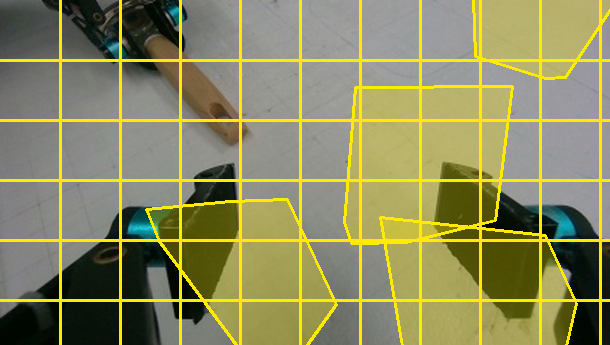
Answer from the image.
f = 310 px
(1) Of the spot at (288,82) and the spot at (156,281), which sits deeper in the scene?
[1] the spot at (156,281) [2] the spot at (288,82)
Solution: [2] the spot at (288,82)
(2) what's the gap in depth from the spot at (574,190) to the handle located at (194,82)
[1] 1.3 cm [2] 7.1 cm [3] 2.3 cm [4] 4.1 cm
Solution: [4] 4.1 cm
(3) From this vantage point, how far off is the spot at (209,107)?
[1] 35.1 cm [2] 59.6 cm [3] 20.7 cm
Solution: [3] 20.7 cm
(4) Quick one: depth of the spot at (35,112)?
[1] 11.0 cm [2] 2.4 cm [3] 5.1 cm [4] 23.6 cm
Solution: [4] 23.6 cm
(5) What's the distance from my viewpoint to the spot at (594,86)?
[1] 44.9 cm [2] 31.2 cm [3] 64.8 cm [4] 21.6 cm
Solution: [4] 21.6 cm
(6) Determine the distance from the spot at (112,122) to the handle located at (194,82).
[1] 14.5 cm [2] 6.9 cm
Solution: [2] 6.9 cm
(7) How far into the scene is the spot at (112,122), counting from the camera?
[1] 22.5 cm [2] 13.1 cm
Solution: [1] 22.5 cm
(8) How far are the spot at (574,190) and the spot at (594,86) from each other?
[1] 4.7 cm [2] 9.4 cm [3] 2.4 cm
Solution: [2] 9.4 cm
